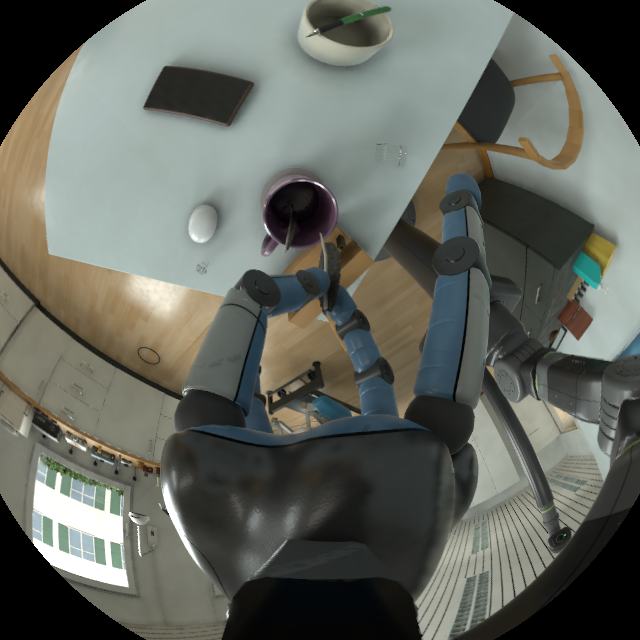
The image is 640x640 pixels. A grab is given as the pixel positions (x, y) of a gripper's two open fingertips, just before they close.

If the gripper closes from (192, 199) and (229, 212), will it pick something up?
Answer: No

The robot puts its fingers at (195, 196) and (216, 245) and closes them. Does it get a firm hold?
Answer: Yes

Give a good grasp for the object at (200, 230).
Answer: [[186, 216], [222, 229]]

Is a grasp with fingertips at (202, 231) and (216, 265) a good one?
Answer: No

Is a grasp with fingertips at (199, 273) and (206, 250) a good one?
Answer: Yes

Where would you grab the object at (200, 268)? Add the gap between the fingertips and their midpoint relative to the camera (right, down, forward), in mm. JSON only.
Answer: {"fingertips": [[195, 258], [214, 268]], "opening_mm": 39, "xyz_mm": [-194, -95, 327]}

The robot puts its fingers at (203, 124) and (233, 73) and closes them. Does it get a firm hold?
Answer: Yes

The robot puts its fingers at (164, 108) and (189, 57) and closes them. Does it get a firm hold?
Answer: No

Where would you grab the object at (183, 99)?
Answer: [[181, 120], [209, 68]]

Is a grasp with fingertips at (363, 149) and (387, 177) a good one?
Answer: No

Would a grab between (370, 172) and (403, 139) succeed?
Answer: Yes

